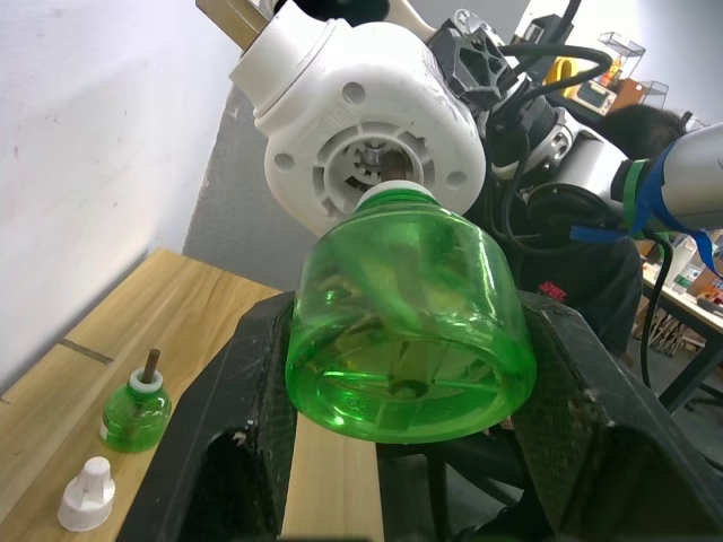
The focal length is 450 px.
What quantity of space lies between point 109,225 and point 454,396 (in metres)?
0.440

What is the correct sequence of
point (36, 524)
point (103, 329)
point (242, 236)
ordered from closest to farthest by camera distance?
point (36, 524) < point (103, 329) < point (242, 236)

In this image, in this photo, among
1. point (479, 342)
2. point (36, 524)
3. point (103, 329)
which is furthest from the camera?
point (103, 329)

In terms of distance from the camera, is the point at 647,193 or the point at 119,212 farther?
the point at 119,212

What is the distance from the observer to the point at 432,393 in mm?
79

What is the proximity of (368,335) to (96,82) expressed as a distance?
1.178ft

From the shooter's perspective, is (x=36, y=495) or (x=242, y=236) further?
(x=242, y=236)

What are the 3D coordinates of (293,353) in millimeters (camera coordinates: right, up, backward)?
(-10, -14, -73)

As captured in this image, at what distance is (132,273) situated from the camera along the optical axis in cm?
50.1

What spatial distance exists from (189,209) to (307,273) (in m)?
0.700

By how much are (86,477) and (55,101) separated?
23.3 centimetres

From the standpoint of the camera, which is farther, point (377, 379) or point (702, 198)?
point (702, 198)

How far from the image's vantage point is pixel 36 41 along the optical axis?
0.258 m

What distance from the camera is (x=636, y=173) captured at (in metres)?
0.288

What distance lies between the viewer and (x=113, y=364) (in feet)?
1.223

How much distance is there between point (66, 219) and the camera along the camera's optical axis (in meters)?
0.351

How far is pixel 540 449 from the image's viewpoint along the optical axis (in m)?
0.073

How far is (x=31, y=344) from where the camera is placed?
35.4 cm

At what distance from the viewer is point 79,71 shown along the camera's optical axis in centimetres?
30.6

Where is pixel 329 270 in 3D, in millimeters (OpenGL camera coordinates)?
(-5, -1, -79)

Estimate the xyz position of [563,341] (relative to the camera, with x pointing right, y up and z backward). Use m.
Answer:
(0.032, -0.012, -0.069)

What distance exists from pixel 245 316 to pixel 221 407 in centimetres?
2.1
